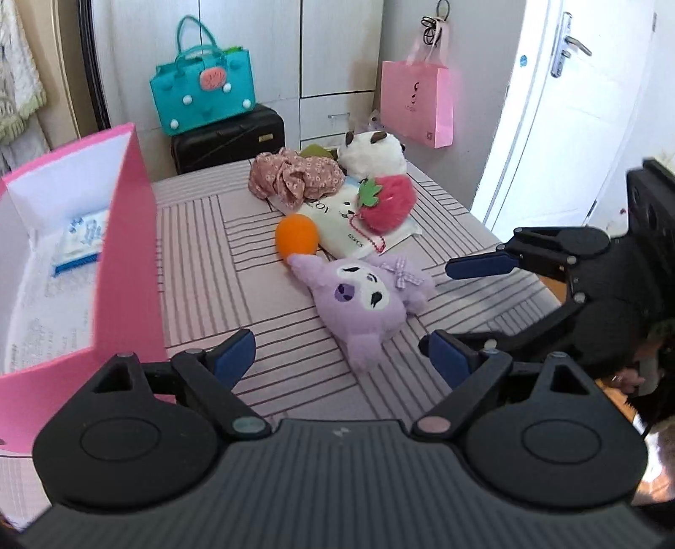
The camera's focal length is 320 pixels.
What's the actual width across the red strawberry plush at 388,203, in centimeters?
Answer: About 5.4 centimeters.
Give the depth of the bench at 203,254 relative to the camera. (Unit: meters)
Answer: About 0.289 meters.
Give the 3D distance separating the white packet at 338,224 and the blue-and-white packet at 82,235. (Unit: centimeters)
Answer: About 29.4 centimeters.
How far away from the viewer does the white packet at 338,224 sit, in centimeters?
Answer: About 30.2 centimeters.
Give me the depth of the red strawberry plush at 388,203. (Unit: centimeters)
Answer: About 27.6 centimeters.
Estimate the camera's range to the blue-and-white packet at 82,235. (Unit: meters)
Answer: About 0.270 meters.
